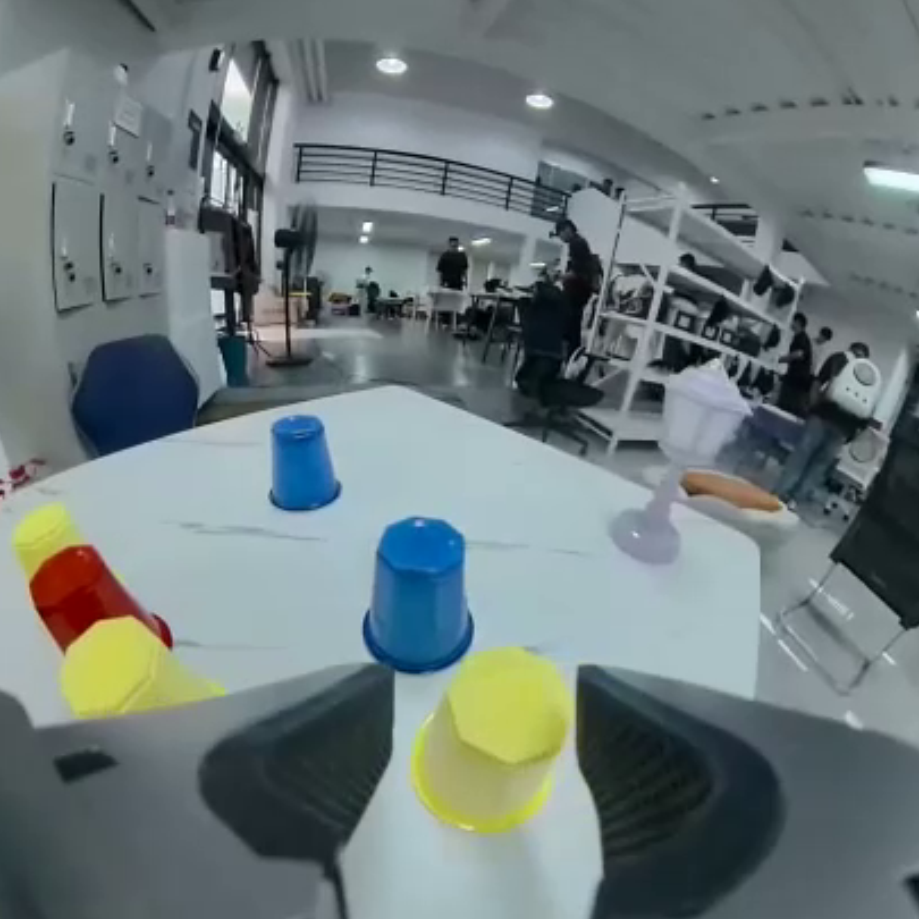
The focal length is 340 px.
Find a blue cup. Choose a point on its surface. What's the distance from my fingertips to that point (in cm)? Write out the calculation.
Where the fingertips would meet: at (459, 658), depth ≈ 10.7 cm
Blue cup: at (416, 625), depth ≈ 18.1 cm
Ahead = object depth − fingertip depth = 18.1 − 10.7 = 7.4 cm
Right of the fingertips ≈ -2.9 cm
Down from the fingertips ≈ 1.8 cm
Total distance = √(ahead² + right² + down²) = √(7.4² + (-2.9)² + 1.8²) = 8.1 cm
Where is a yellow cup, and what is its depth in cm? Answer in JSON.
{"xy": [486, 749], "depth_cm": 10.2}
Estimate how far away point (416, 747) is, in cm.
15.3
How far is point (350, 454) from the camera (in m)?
0.42
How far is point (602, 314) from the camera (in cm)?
245.9
